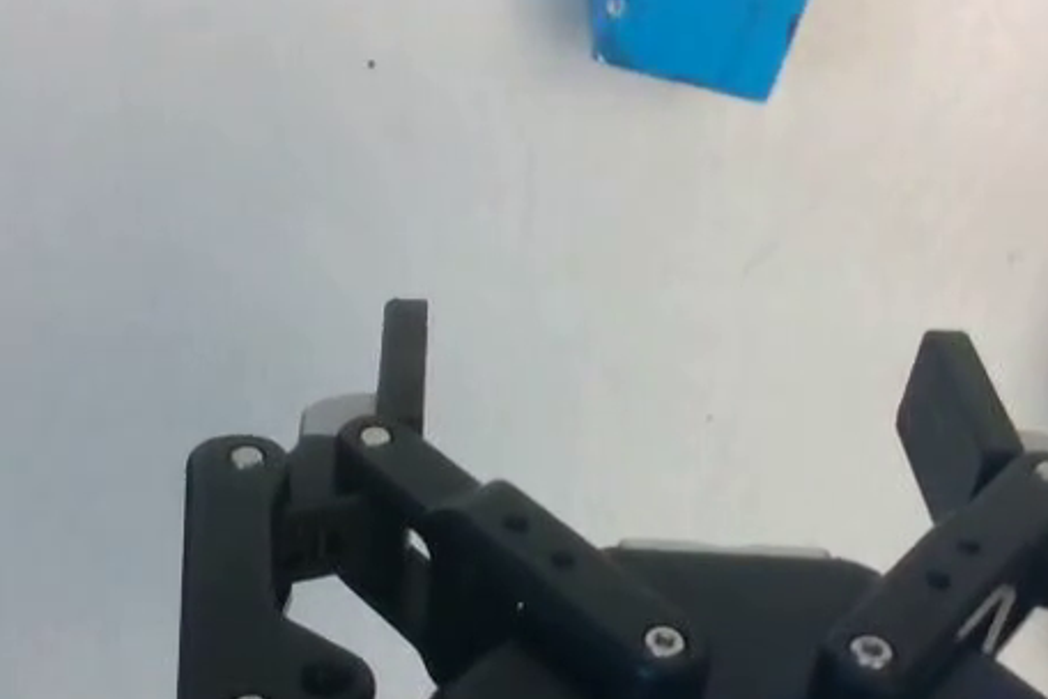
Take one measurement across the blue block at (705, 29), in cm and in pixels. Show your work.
Actual span ≈ 5.3 cm
Endpoints: (591, 29), (796, 29)
Apparent span = 796 − 591 = 205 px
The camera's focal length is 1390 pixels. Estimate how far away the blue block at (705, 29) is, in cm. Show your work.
Depth = focal length × actual span ÷ apparent span = 1390 × 5.3 ÷ 205 = 35.9 cm
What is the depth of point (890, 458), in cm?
51.4
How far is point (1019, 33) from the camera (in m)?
0.410
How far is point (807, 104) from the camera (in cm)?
42.6
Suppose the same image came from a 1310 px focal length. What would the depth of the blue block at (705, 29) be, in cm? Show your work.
Depth = focal length × actual span ÷ apparent span = 1310 × 5.3 ÷ 205 = 33.9 cm
